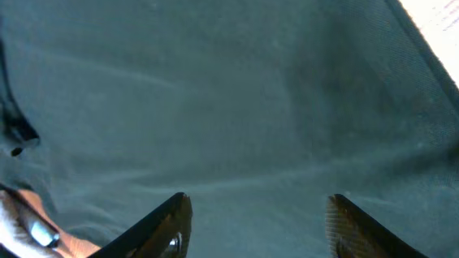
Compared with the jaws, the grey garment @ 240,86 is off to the left.
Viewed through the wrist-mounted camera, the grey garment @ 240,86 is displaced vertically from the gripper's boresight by 0.6 inches up.
